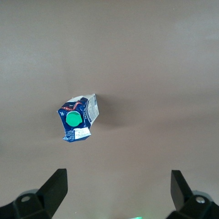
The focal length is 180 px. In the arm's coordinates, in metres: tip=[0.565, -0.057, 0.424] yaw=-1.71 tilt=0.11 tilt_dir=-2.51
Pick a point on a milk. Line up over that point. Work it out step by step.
Milk: at (79, 118)
Spot straight below the gripper: (117, 103)
Gap right in the image: about -0.086 m
Gap up in the image: about -0.002 m
Image right, in the arm's axes = (cos(yaw), sin(yaw)) = (cos(-1.71), sin(-1.71)) = (-0.139, -0.990)
Image up, in the arm's axes = (-sin(yaw), cos(yaw)) = (0.990, -0.139)
Move = gap right * image right + gap up * image up = -0.086 * (-0.139, -0.990) + (-0.002) * (0.990, -0.139) = (0.010, 0.085) m
Goal = tip + move = (0.565, -0.057) + (0.010, 0.085) = (0.575, 0.028) m
Distance to move = sqrt(0.010^2 + 0.085^2) = 0.086 m
Already lined up (within 0.02 m)? 0.086 >= 0.02, so no
